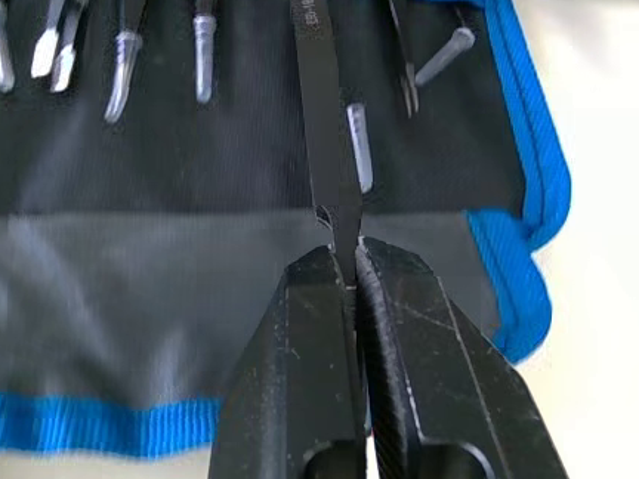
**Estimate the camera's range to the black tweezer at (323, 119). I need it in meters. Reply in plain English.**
Around 0.122m.

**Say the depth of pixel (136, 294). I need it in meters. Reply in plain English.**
The camera is 0.126m from pixel (136, 294).

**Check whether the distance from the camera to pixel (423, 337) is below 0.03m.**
nope

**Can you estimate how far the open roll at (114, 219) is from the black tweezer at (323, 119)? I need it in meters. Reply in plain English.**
Somewhere around 0.053m.

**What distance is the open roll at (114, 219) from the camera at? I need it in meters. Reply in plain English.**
The depth is 0.133m.

